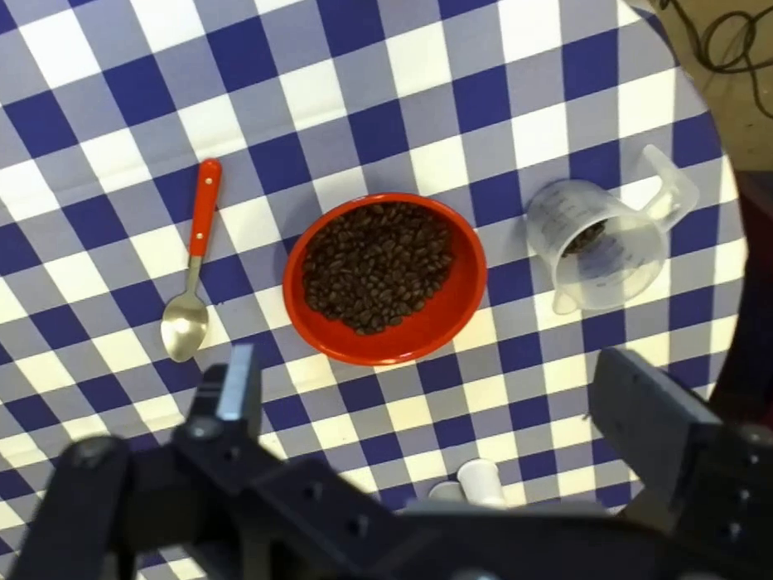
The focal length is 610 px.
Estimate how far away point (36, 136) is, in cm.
46.6
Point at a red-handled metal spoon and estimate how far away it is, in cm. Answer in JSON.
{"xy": [194, 264], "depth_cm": 52.6}
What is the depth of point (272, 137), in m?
0.472
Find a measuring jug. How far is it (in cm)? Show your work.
Position in the image: (617, 270)
Edge pixels: (543, 260), (695, 202)
Size in pixels = √((695 − 543)² + (260 − 202)²) = 163 px
Real size ≈ 13.1 cm
Distance from the camera = focal length × real size ÷ size in pixels = 610 × 13.1 ÷ 163 = 49.0 cm
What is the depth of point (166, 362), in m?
0.589
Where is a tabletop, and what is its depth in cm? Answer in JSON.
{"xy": [28, 273], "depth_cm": 53.2}
